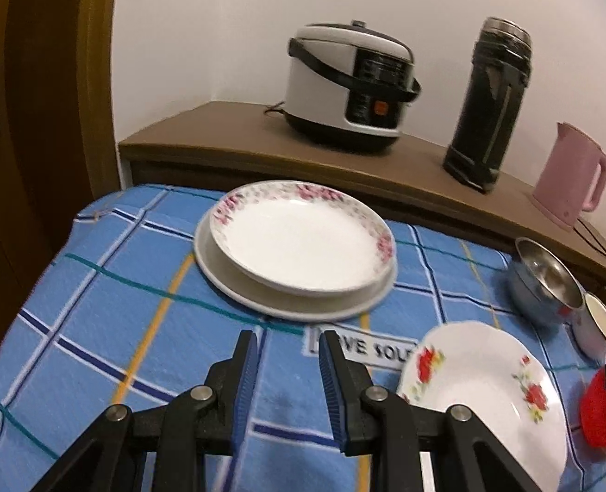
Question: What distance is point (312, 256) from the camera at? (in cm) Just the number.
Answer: 27.2

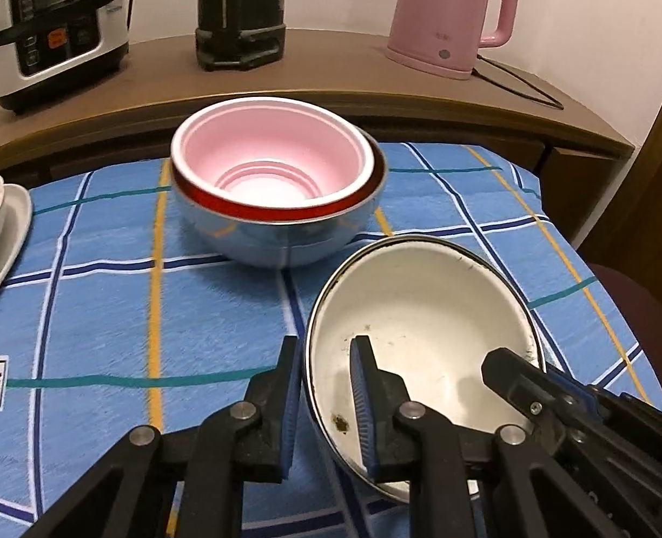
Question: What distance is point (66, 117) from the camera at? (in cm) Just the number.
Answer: 22.7

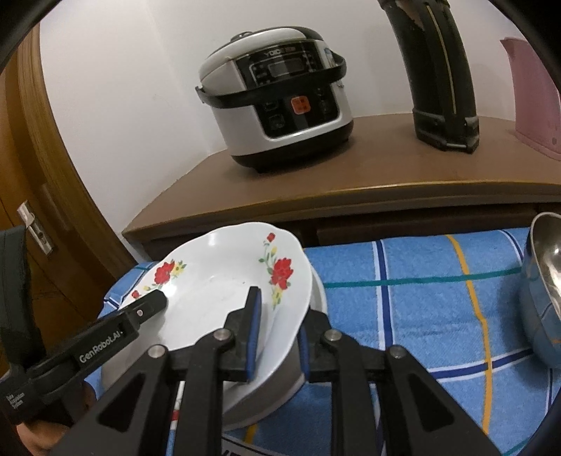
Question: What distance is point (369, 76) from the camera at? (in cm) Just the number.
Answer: 37.6

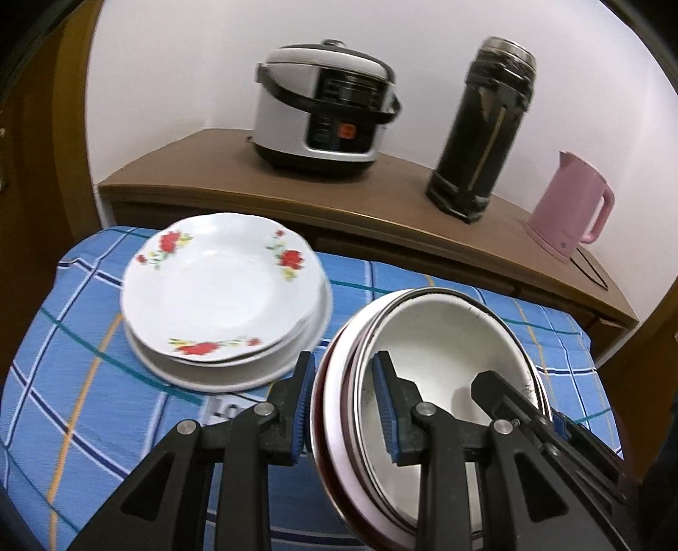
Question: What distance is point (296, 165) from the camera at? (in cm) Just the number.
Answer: 33.1

